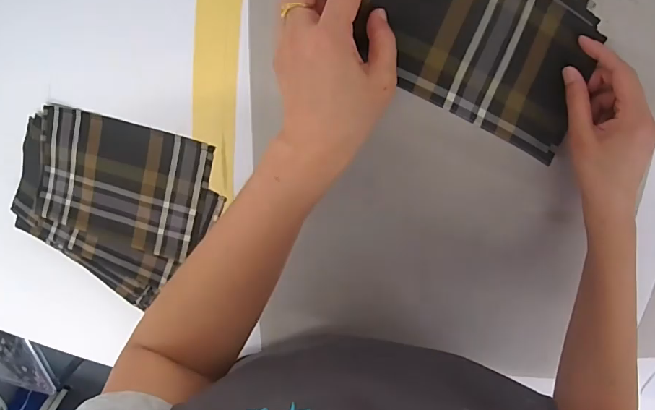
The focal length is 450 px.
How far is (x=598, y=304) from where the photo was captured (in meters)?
0.308

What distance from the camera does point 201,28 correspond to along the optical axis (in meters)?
0.339

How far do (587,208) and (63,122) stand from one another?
1.574ft

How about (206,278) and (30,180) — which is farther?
(30,180)

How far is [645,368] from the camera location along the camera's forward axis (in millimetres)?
425

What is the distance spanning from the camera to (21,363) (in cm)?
101.5

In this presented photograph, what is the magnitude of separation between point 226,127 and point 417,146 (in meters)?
0.162

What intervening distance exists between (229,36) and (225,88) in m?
0.044

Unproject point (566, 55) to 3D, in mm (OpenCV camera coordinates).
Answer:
(192, -126, 307)

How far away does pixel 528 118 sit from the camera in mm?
327

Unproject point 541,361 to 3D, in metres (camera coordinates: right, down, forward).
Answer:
(0.243, 0.165, 0.433)

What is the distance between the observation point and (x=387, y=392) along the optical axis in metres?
0.239

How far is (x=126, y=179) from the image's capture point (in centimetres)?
39.9

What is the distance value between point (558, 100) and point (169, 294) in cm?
33.5

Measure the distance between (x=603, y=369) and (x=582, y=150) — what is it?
0.176 meters

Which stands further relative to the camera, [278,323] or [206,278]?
[278,323]

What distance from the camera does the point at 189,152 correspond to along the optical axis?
1.273ft

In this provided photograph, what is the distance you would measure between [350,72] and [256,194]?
0.102m

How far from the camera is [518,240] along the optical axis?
386 millimetres

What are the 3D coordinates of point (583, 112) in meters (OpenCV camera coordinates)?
(0.196, -0.077, 0.297)
